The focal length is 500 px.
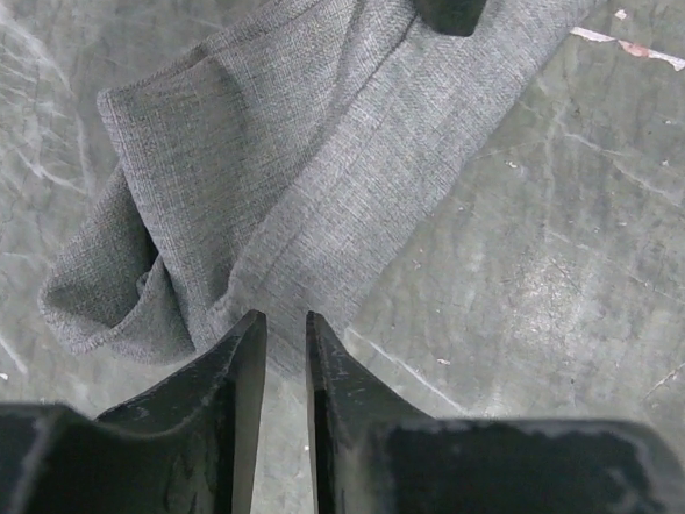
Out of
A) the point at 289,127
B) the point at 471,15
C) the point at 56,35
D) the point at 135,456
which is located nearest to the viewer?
the point at 135,456

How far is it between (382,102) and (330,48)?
24mm

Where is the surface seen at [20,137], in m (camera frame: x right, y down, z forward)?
(-0.128, -0.048, 0.190)

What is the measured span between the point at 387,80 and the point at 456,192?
0.159ft

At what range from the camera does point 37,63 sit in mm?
185

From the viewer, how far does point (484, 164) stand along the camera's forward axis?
18.3cm

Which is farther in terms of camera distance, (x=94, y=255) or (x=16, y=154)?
(x=16, y=154)

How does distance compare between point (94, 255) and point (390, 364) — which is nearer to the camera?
point (94, 255)

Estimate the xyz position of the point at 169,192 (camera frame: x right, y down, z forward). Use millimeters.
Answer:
(-49, -18, 137)

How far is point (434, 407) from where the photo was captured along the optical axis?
0.197m

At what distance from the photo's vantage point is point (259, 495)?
20.6cm

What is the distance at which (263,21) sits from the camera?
15.7 cm

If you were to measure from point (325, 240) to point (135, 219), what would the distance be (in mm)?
60

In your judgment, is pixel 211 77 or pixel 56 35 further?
pixel 56 35

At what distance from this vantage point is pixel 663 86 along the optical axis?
0.177 metres

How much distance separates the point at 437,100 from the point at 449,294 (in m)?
0.070

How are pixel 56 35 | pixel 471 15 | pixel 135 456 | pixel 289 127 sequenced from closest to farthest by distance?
pixel 135 456, pixel 471 15, pixel 289 127, pixel 56 35

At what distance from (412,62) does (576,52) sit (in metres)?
0.060

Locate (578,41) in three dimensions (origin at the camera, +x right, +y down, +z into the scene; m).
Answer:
(0.080, -0.073, 0.176)

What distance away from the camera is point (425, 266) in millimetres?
189

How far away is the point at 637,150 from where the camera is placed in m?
0.180

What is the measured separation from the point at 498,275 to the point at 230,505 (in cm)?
13.5

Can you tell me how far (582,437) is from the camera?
0.112 ft
